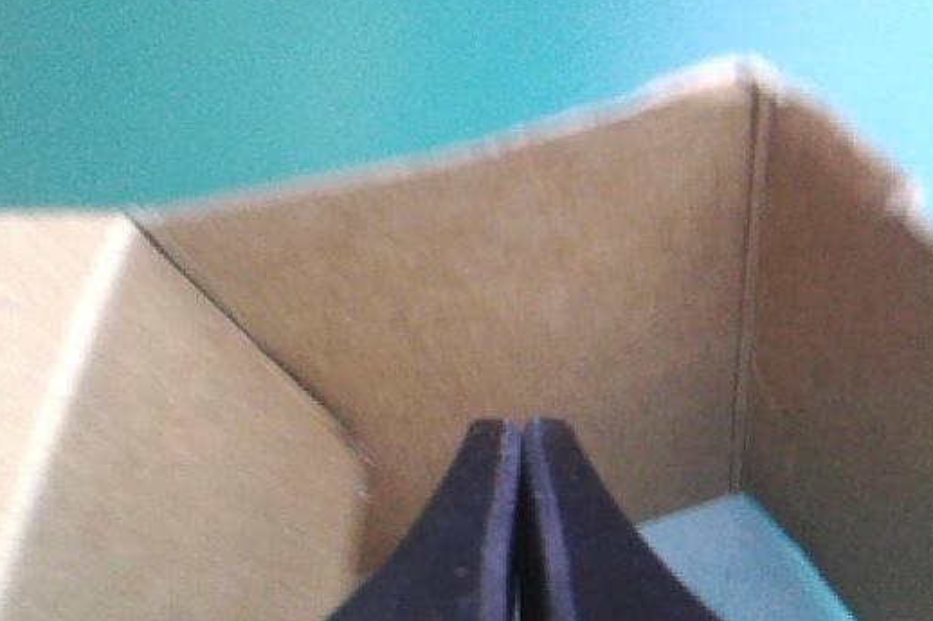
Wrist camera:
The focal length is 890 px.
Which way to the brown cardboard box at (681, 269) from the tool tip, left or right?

Right

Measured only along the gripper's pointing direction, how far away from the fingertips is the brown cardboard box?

~6.8 cm

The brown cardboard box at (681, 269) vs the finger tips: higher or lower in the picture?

Higher

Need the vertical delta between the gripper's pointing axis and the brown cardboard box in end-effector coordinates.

0.5 cm up

